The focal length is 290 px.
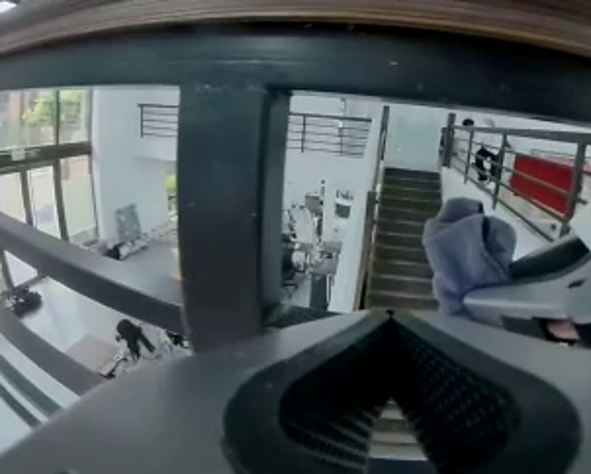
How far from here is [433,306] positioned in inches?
167.80

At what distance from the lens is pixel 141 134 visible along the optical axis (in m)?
7.803

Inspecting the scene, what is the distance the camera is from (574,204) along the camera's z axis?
51.95 inches

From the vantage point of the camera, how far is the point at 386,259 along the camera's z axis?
4.852 metres

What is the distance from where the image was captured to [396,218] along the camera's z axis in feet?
17.233
